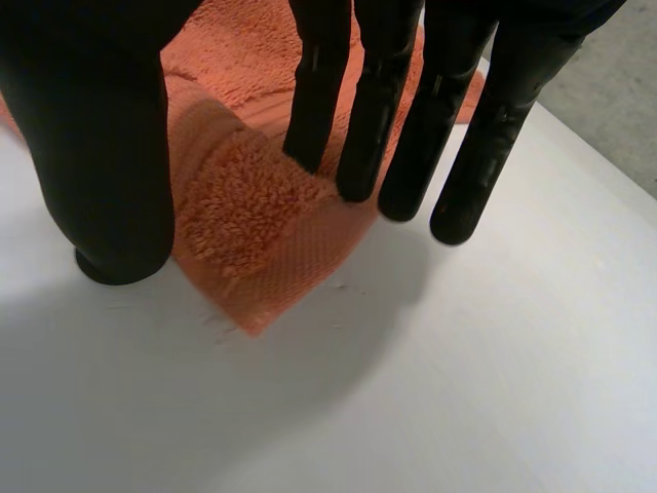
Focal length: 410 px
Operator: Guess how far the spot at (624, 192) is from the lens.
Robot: About 0.466 meters.
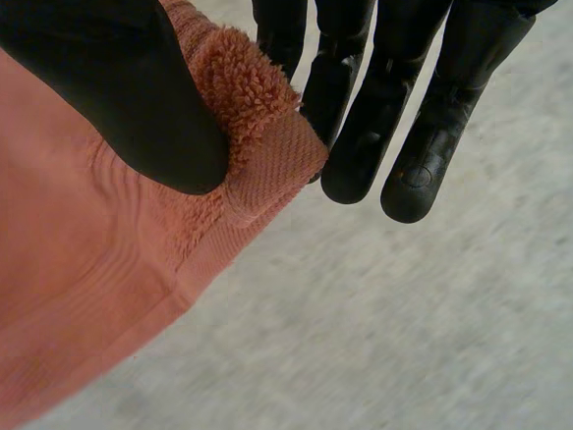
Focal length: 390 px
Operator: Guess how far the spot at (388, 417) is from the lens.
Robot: About 0.592 meters.
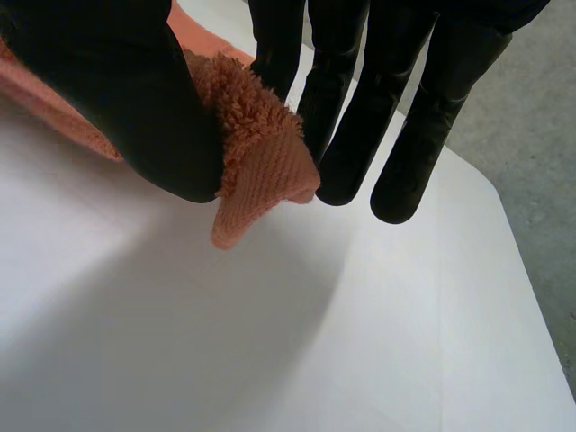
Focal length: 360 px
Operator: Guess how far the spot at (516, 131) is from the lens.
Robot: About 0.574 meters.
